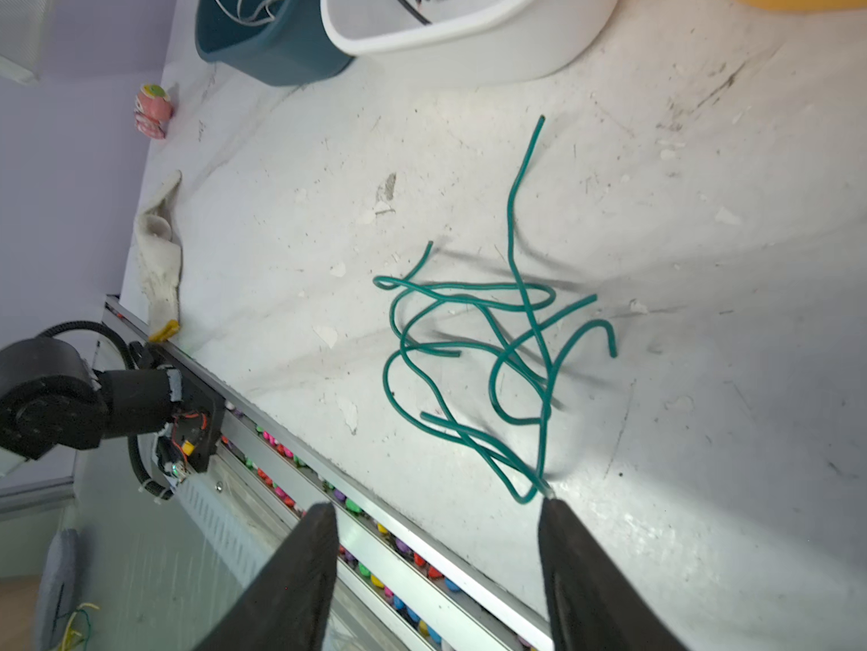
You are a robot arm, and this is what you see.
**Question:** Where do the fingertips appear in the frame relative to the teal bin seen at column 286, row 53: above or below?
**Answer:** below

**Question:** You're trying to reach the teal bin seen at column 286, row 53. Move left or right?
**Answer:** left

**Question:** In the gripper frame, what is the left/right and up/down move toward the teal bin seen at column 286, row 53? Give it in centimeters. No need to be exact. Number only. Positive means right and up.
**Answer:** (-10, 11)

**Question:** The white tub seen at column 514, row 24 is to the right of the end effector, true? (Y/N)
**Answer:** Y

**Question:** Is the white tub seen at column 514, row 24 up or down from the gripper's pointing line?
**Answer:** up

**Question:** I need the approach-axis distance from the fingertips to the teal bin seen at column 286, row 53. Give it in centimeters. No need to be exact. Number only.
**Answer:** 26

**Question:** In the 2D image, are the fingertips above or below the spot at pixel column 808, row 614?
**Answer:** above

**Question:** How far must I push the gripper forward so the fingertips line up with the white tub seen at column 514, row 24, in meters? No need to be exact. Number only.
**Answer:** 0.13

